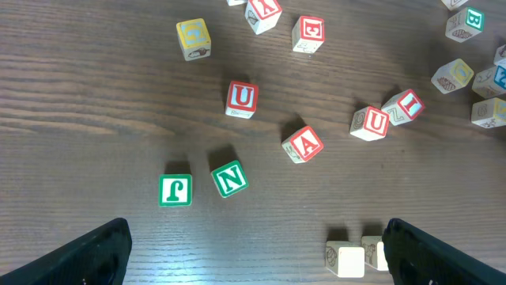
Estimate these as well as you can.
If a sheet were pulled sideways across the picture so it covered the green-faced cube at (175, 182) before the green-bordered airplane cube at (466, 23), which side would it come from, right or left?
left
Which direction, left or right, would a camera pan that heads toward the green-bordered airplane cube at (466, 23)?
right
In standard image pixel coordinates, would the check x(the red-lettered cube at (303, 145)) < x(the green-faced cube at (175, 182)) pass?
no
